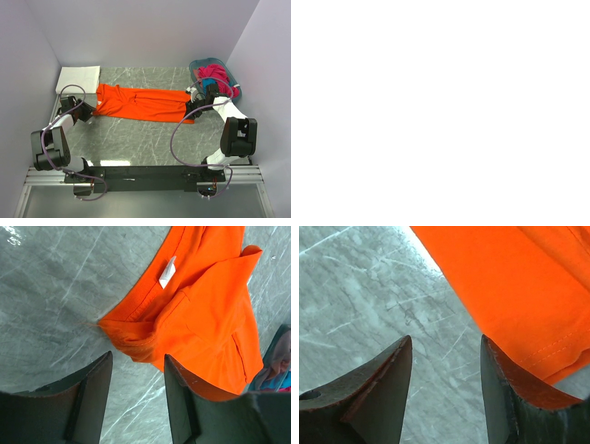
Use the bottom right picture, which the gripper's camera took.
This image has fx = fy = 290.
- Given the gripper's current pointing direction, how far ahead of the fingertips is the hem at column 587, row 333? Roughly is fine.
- 2 centimeters
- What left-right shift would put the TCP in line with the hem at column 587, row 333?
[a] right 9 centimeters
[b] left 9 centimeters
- a
